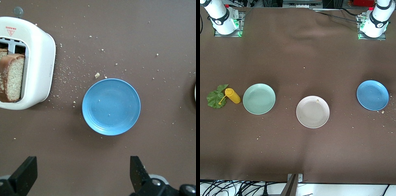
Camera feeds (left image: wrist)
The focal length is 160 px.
To bring the fingertips to the white toaster located at 37,61, the gripper must move 5 inches to the left, 5 inches up and 9 inches forward.
The depth of the blue plate located at 111,106 is 22 inches.
Pointing the fingers straight at the blue plate located at 111,106 calls for a shift of 3 inches to the right and 0 inches up.
